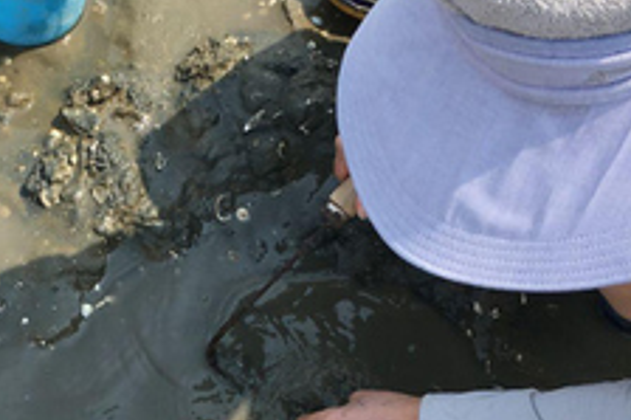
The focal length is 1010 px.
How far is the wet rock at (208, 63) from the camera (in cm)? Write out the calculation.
Opposite edges: (179, 84), (245, 37)
Actual size ~ 21.7 cm
Apparent size = sqrt((245 - 179)**2 + (84 - 37)**2) = 81 px
Depth = focal length * actual size / apparent size = 1010 * 21.7 / 81 = 270.6 cm
